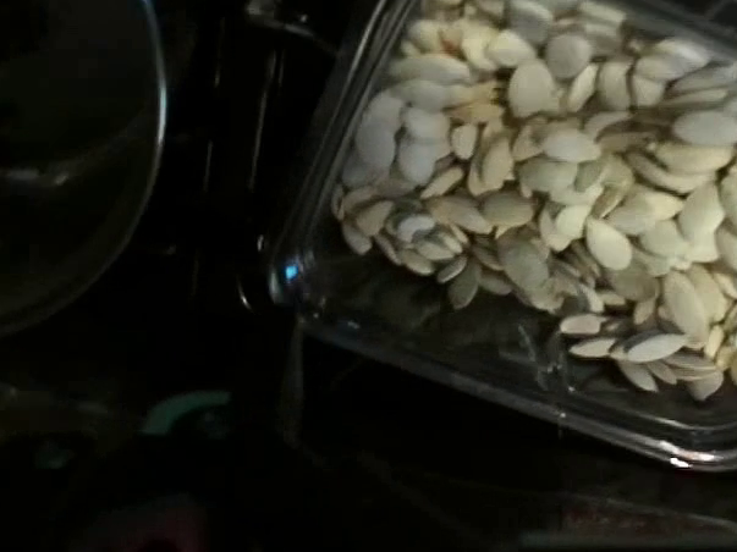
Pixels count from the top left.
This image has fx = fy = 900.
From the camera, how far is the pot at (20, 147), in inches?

13 inches.

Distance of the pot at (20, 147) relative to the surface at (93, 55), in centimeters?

5 centimeters.

